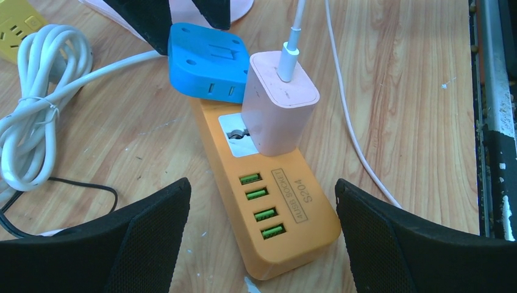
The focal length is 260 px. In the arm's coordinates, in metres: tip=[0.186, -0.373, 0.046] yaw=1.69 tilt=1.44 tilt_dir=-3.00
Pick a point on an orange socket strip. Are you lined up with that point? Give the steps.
Orange socket strip: at (284, 221)
Where the gripper would land if lowered straight down: (261, 181)
Offset right in the image: about 0.013 m
Offset up in the image: about -0.024 m
Image right, in the arm's axes = (cos(yaw), sin(yaw)) = (cos(1.69), sin(1.69)) = (-0.119, 0.993)
Image up, in the arm's axes = (-sin(yaw), cos(yaw)) = (-0.993, -0.119)
Move = offset right * image right + offset up * image up = 0.013 * (-0.119, 0.993) + (-0.024) * (-0.993, -0.119) = (0.022, 0.016) m
Target = tip + move = (0.186, -0.373) + (0.022, 0.016) = (0.208, -0.357) m
Length of the move = sqrt(0.022^2 + 0.016^2) = 0.027 m
Lined up (within 0.02 m)? 0.027 >= 0.02, so no
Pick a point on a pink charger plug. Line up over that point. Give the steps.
Pink charger plug: at (278, 103)
Where the gripper would land if lowered straight down: (261, 181)
Offset right in the image: about 0.017 m
Offset up in the image: about 0.020 m
Image right, in the arm's axes = (cos(yaw), sin(yaw)) = (cos(1.69), sin(1.69)) = (-0.119, 0.993)
Image up, in the arm's axes = (-sin(yaw), cos(yaw)) = (-0.993, -0.119)
Move = offset right * image right + offset up * image up = 0.017 * (-0.119, 0.993) + 0.020 * (-0.993, -0.119) = (-0.022, 0.015) m
Target = tip + move = (0.186, -0.373) + (-0.022, 0.015) = (0.164, -0.358) m
Length of the move = sqrt((-0.022)^2 + 0.015^2) = 0.027 m
Lined up before the move (within 0.02 m)? 0.027 >= 0.02, so no
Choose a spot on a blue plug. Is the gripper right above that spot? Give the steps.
Blue plug: at (209, 56)
Where the gripper would land if lowered straight down: (261, 181)
Offset right in the image: about -0.028 m
Offset up in the image: about 0.072 m
Image right, in the arm's axes = (cos(yaw), sin(yaw)) = (cos(1.69), sin(1.69)) = (-0.119, 0.993)
Image up, in the arm's axes = (-sin(yaw), cos(yaw)) = (-0.993, -0.119)
Move = offset right * image right + offset up * image up = -0.028 * (-0.119, 0.993) + 0.072 * (-0.993, -0.119) = (-0.068, -0.036) m
Target = tip + move = (0.186, -0.373) + (-0.068, -0.036) = (0.118, -0.409) m
Length of the move = sqrt((-0.068)^2 + (-0.036)^2) = 0.077 m
Lined up (within 0.02 m)? 0.077 >= 0.02, so no
